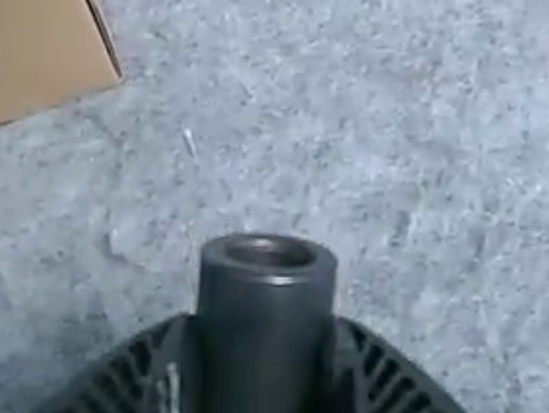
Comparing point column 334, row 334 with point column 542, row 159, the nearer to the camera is point column 334, row 334.
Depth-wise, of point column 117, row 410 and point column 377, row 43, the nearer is point column 117, row 410.
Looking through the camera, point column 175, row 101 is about 24.9 cm away.
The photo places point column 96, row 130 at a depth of 24.7 cm.
